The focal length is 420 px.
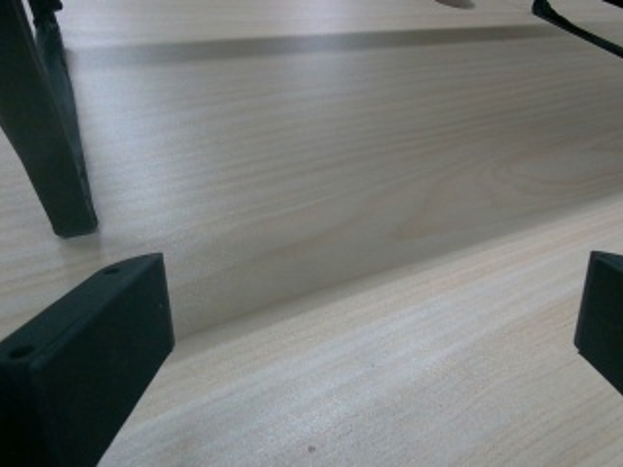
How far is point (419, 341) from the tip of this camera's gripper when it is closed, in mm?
41

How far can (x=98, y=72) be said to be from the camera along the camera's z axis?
0.782 feet

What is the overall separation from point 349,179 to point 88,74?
0.157 meters

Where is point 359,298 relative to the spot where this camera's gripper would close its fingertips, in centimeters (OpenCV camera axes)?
(0.0, 1.5, 3.5)

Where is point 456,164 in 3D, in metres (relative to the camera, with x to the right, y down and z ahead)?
(0.075, -0.036, 0.214)

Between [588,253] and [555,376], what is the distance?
7.2 centimetres

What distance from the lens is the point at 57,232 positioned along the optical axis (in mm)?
153

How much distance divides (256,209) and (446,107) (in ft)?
0.495

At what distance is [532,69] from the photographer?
0.323 meters

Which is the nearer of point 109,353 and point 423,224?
point 109,353

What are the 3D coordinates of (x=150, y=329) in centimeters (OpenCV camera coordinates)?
(-3.1, 1.8, 8.3)

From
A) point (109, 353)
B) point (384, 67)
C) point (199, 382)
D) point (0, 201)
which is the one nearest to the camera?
point (109, 353)

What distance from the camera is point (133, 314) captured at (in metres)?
0.077

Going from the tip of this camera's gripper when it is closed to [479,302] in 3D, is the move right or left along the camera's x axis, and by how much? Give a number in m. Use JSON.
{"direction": "right", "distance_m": 0.045}

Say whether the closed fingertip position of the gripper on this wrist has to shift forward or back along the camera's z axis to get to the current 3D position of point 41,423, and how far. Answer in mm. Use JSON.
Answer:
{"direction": "back", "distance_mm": 56}

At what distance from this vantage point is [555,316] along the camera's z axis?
0.489 feet

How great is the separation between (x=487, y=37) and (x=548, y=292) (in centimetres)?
29.3

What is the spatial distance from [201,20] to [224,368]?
0.889 ft

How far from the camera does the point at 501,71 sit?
12.20 inches

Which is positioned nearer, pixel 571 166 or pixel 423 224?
pixel 423 224

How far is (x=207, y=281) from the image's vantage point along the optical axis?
0.481 ft

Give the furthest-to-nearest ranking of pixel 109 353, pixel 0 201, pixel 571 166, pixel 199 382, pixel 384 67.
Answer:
pixel 384 67, pixel 571 166, pixel 0 201, pixel 199 382, pixel 109 353

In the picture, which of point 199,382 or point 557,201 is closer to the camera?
point 199,382

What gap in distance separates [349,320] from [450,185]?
0.096m

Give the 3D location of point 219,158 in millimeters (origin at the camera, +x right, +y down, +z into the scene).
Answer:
(-42, -34, 197)

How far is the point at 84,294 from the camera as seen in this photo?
7.3 cm

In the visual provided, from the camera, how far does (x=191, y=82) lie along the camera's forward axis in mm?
242
